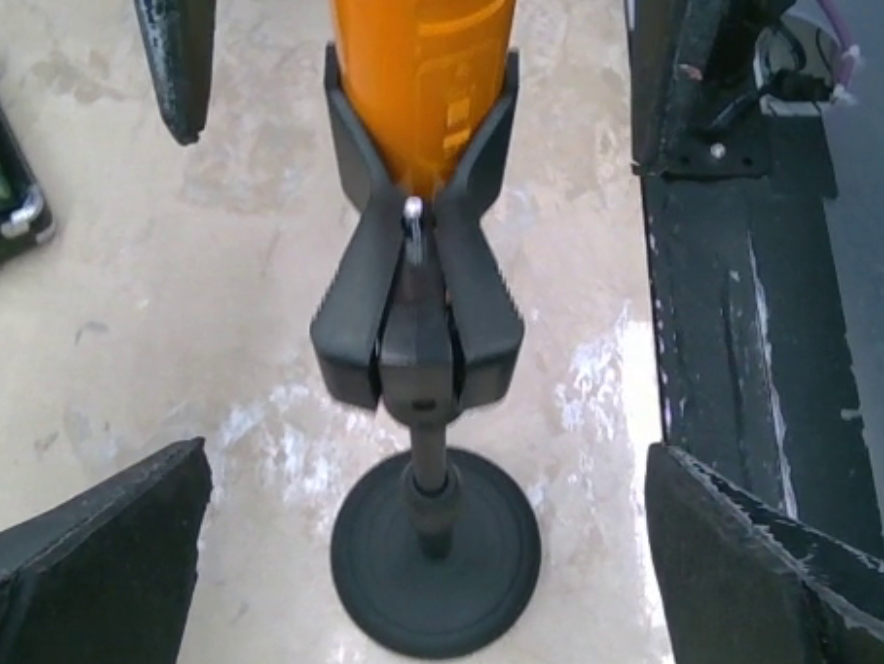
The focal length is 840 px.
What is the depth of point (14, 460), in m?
0.460
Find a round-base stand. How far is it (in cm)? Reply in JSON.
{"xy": [431, 606], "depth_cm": 42.3}
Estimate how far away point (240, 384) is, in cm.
48.2
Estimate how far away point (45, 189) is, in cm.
53.5
